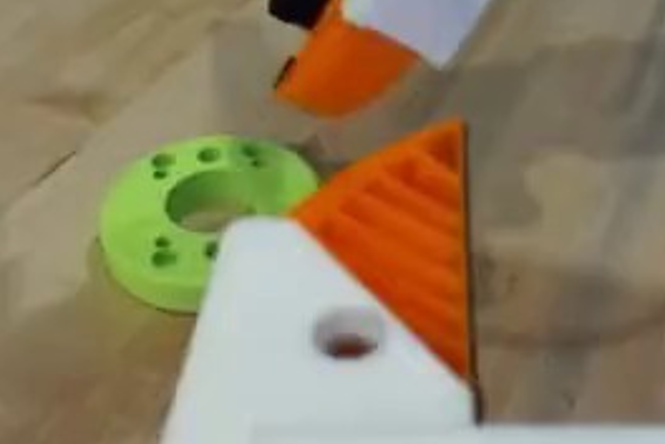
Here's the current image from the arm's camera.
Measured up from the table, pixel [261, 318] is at 196 mm.
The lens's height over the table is 282 mm.
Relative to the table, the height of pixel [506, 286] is 0 mm.
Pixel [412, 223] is 189 mm above the table.
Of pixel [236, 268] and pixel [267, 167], pixel [236, 268] is higher.
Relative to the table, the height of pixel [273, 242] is 194 mm.
